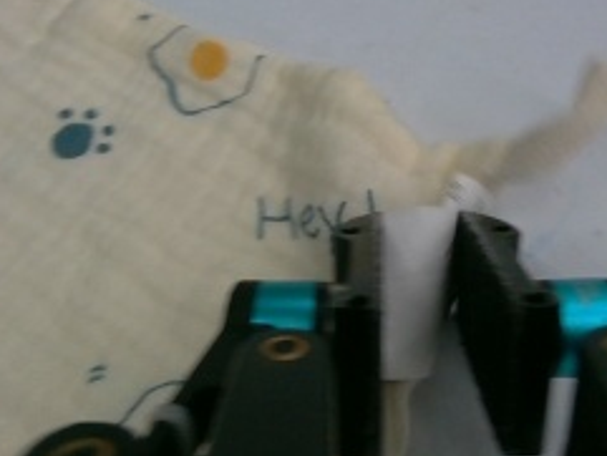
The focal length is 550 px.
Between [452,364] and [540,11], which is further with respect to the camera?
[540,11]

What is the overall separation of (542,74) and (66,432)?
124mm

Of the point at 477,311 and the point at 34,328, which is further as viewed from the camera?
the point at 34,328

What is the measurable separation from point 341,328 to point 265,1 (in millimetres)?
113

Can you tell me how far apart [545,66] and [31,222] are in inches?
5.03

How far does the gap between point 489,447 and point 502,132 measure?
0.229 ft

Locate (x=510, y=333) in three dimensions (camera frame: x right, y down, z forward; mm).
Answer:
(27, 14, 69)

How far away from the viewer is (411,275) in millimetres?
89

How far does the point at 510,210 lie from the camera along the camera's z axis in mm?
113

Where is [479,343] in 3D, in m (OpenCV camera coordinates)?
(0.027, 0.018, 0.080)

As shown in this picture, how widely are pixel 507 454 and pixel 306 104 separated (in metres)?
0.091

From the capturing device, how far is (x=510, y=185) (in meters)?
0.116

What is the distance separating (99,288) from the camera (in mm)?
122

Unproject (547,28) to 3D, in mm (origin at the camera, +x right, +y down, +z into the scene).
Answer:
(63, -51, 136)

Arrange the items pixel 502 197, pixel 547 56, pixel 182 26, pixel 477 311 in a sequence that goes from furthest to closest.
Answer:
pixel 182 26, pixel 547 56, pixel 502 197, pixel 477 311

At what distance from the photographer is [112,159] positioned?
0.137m

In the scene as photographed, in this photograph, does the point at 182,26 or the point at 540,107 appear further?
the point at 182,26

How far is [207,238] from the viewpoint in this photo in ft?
0.405

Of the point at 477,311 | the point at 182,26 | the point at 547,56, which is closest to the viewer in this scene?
the point at 477,311

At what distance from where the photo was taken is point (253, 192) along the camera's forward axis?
0.127m

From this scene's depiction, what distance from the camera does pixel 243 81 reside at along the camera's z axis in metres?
0.142

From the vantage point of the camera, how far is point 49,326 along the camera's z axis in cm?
12.0
